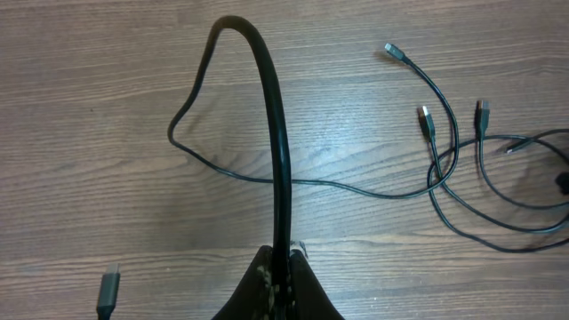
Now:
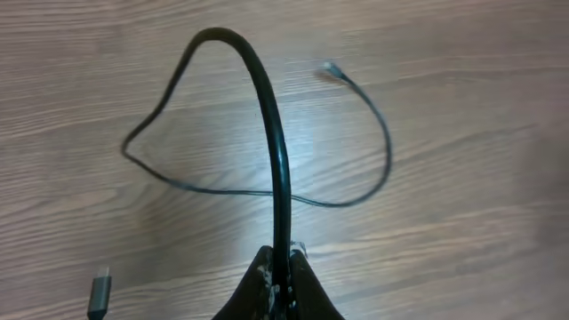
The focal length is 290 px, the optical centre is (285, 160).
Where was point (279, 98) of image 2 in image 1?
[349, 78]
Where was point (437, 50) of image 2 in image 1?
[538, 33]
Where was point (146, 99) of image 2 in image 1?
[219, 71]
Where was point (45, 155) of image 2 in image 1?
[127, 118]
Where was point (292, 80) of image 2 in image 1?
[365, 60]
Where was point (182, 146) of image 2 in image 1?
[250, 120]
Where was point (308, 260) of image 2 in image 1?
[365, 247]
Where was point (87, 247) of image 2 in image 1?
[157, 208]
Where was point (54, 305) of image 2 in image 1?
[127, 256]
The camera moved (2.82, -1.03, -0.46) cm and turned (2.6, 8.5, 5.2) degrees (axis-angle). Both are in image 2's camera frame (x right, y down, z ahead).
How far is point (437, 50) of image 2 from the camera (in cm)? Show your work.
Same point in image 1: (538, 33)
Lens distortion: small
Corrected for the turn = (538, 33) rotated by (-2.6, -8.5, -5.2) degrees = (457, 43)
Shift in x = 457 - 437 = 20 px
Pixels from centre = 457 - 285 = 172 px
Depth = (focal length * move right - pixels from centre * move ahead) / shift = (290 * 2.82 - 172 * (-0.46)) / 20 = (817.8 - (-79.12)) / 20 = 896.92 / 20 = 44.8 cm
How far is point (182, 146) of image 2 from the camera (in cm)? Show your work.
Same point in image 1: (250, 120)
Lens distortion: small
Corrected for the turn = (250, 120) rotated by (-2.6, -8.5, -5.2) degrees = (203, 138)
Shift in x = 203 - 182 = 21 px
Pixels from centre = 203 - 285 = -82 px
Depth = (focal length * move right - pixels from centre * move ahead) / shift = (290 * 2.82 - (-82) * (-0.46)) / 21 = (817.8 - 37.72) / 21 = 780.08 / 21 = 37.1 cm
